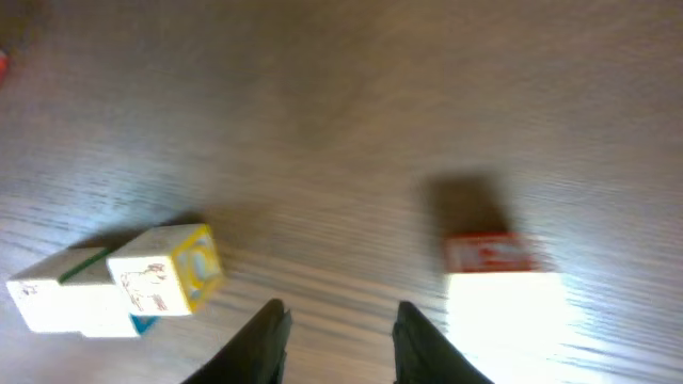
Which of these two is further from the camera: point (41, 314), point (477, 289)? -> Point (41, 314).
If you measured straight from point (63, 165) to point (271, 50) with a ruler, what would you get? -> 12.2 cm.
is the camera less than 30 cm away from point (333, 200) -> Yes.
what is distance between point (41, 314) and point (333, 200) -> 14.8 cm.
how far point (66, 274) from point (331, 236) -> 12.2 cm.
